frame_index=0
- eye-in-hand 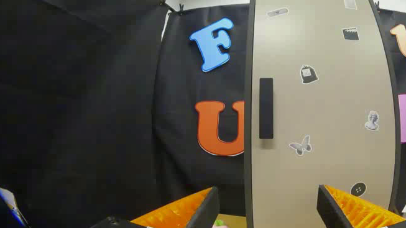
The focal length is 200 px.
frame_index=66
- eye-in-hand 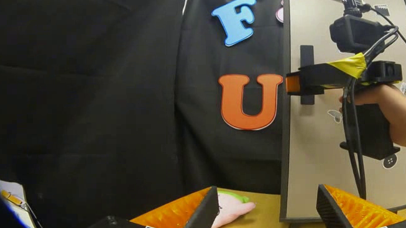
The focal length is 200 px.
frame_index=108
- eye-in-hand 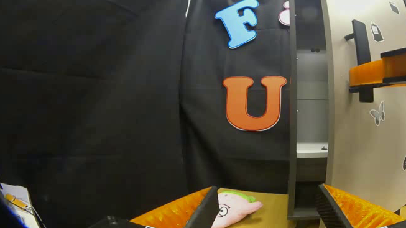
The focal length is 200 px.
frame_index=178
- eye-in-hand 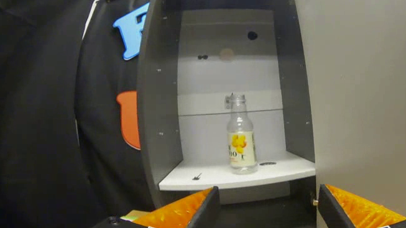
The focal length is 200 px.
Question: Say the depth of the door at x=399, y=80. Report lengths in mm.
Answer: 129 millimeters

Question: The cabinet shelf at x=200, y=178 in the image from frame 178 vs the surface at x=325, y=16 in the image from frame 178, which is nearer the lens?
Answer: the surface at x=325, y=16 in the image from frame 178

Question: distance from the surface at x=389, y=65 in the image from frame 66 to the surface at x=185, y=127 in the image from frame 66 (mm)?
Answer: 929 millimeters

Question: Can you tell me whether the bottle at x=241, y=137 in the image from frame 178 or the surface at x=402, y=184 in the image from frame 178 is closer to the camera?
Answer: the surface at x=402, y=184 in the image from frame 178

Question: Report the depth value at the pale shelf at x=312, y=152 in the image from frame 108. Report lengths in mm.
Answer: 382 millimeters

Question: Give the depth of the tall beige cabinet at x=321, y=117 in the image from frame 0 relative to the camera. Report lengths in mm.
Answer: 363 millimeters

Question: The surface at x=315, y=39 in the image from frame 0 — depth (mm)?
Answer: 388 millimeters

